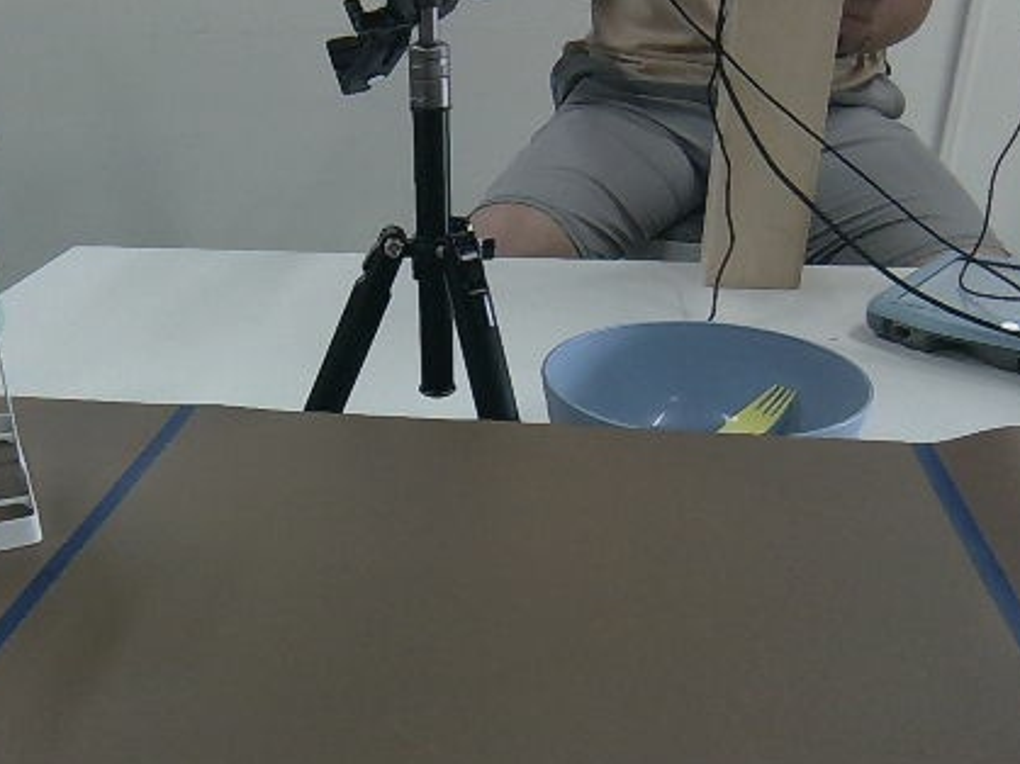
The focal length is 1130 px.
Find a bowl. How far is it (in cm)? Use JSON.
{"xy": [656, 375], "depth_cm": 76.9}
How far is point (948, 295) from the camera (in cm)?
102.0
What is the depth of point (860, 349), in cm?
98.9
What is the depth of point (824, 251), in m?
1.37
